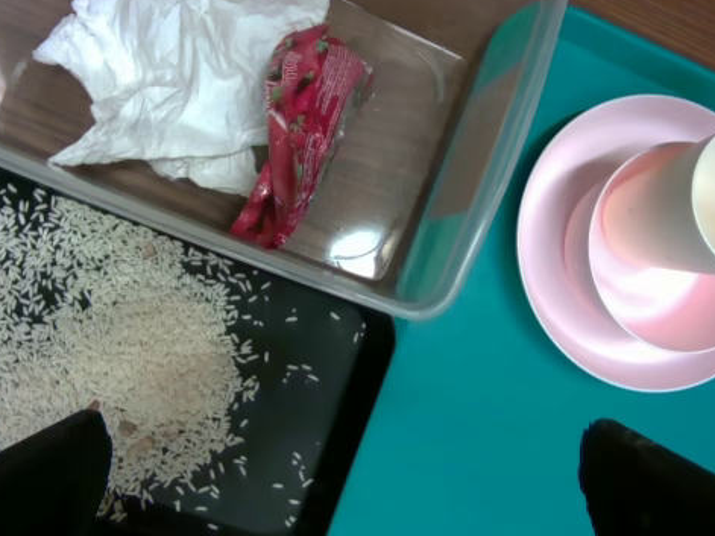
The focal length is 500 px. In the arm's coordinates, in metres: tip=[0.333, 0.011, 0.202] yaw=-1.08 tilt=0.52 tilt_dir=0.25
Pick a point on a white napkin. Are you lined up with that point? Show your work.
White napkin: pixel (166, 49)
Going straight down, the gripper lands at: (299, 333)
Gap right in the picture ≈ -0.074 m
Gap up in the picture ≈ 0.154 m
Picture right, in the arm's axes = (cos(yaw), sin(yaw)) = (cos(-1.08), sin(-1.08)) = (0.471, -0.882)
Picture up, in the arm's axes = (-sin(yaw), cos(yaw)) = (0.882, 0.471)
Move = gap right * picture right + gap up * picture up = -0.074 * (0.471, -0.882) + 0.154 * (0.882, 0.471) = (0.101, 0.138) m
Target = tip + move = (0.333, 0.011) + (0.101, 0.138) = (0.434, 0.149) m
Distance to move = sqrt(0.101^2 + 0.138^2) = 0.171 m
Lined up (within 0.02 m)? 0.171 >= 0.02, so no
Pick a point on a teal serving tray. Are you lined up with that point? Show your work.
Teal serving tray: pixel (465, 465)
Going straight down, the gripper lands at: (299, 333)
Gap right in the picture ≈ 0.106 m
Gap up in the picture ≈ -0.084 m
Picture right, in the arm's axes = (cos(yaw), sin(yaw)) = (cos(-1.08), sin(-1.08)) = (0.471, -0.882)
Picture up, in the arm's axes = (-sin(yaw), cos(yaw)) = (0.882, 0.471)
Move = gap right * picture right + gap up * picture up = 0.106 * (0.471, -0.882) + (-0.084) * (0.882, 0.471) = (-0.024, -0.133) m
Target = tip + move = (0.333, 0.011) + (-0.024, -0.133) = (0.309, -0.122) m
Distance to move = sqrt((-0.024)^2 + (-0.133)^2) = 0.135 m
Lined up (within 0.02 m)? 0.135 >= 0.02, so no
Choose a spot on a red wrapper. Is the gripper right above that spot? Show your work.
Red wrapper: pixel (318, 82)
Going straight down, the gripper lands at: (299, 333)
Gap right in the picture ≈ 0.006 m
Gap up in the picture ≈ 0.137 m
Picture right, in the arm's axes = (cos(yaw), sin(yaw)) = (cos(-1.08), sin(-1.08)) = (0.471, -0.882)
Picture up, in the arm's axes = (-sin(yaw), cos(yaw)) = (0.882, 0.471)
Move = gap right * picture right + gap up * picture up = 0.006 * (0.471, -0.882) + 0.137 * (0.882, 0.471) = (0.124, 0.059) m
Target = tip + move = (0.333, 0.011) + (0.124, 0.059) = (0.457, 0.070) m
Distance to move = sqrt(0.124^2 + 0.059^2) = 0.137 m
Lined up (within 0.02 m)? 0.137 >= 0.02, so no
